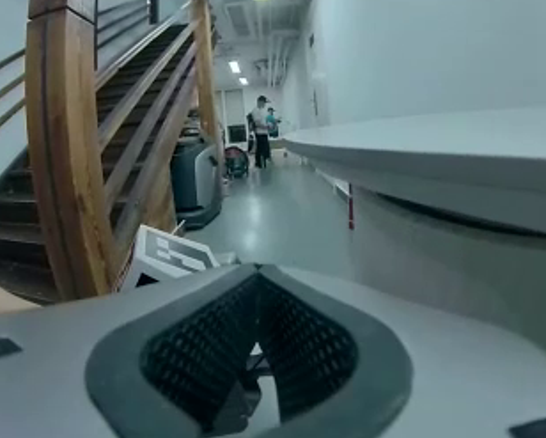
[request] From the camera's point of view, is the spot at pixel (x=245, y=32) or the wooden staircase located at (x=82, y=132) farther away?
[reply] spot at pixel (x=245, y=32)
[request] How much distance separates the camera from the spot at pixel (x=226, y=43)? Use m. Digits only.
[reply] 3.858
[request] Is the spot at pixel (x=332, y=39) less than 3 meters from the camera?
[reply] Yep.
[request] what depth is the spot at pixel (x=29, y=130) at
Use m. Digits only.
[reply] 0.590
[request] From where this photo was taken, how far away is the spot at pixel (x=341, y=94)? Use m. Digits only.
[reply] 2.149
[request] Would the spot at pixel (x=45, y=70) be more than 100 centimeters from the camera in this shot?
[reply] Nope.
